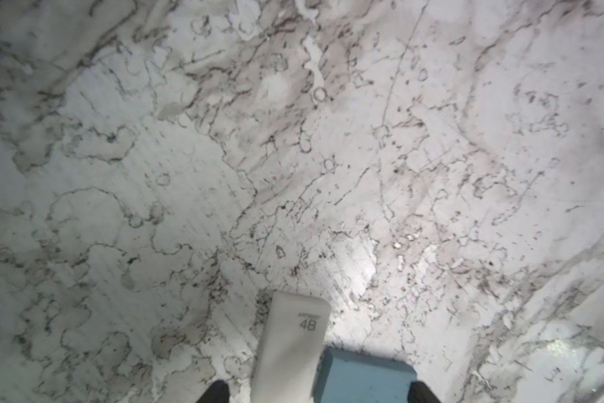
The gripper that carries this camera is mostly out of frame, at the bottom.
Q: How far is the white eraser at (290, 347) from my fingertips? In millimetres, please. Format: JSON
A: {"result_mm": 25}
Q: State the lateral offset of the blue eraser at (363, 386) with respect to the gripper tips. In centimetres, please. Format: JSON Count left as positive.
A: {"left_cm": -2.2}
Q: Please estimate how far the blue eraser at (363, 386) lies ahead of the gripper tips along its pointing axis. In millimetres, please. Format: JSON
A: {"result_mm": 24}
